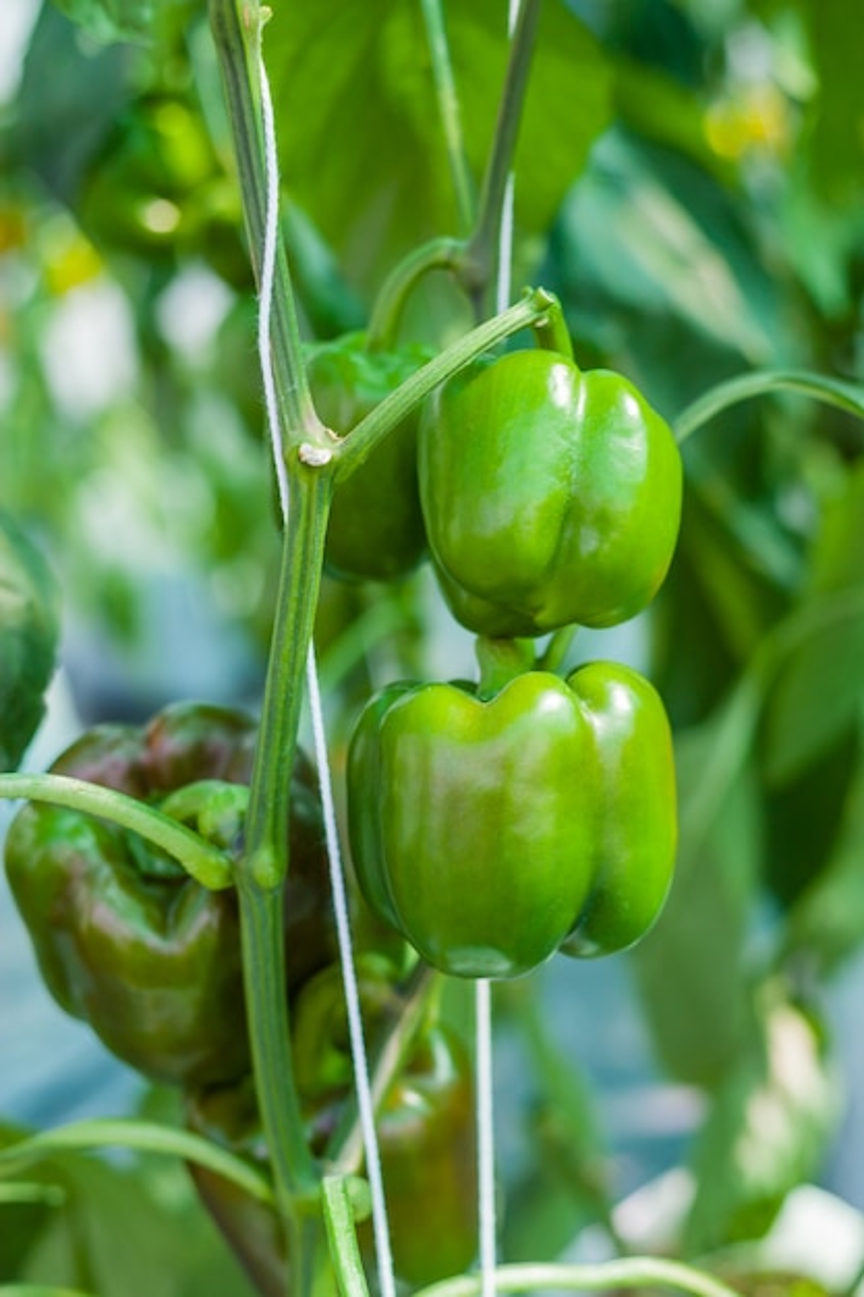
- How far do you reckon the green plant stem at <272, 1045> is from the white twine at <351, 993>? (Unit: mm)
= 35
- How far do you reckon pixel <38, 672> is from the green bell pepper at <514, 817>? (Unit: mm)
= 169
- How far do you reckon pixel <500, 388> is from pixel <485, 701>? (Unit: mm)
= 81
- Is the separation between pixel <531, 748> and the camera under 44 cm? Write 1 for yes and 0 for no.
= 0
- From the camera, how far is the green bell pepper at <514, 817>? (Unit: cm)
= 62.7
